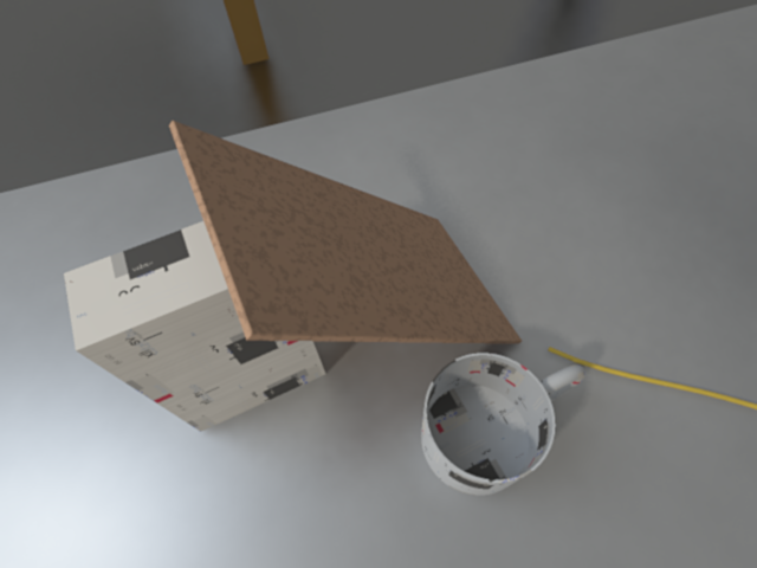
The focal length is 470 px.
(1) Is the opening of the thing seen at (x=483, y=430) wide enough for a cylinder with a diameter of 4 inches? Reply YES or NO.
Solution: NO
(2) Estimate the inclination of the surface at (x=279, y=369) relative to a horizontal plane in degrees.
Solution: 90°
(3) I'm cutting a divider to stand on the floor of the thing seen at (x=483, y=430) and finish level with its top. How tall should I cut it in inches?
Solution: 2 inches
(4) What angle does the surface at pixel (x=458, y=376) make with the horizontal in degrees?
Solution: 89°
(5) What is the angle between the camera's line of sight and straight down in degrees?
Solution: 30°
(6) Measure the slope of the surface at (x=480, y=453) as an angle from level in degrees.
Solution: 0°
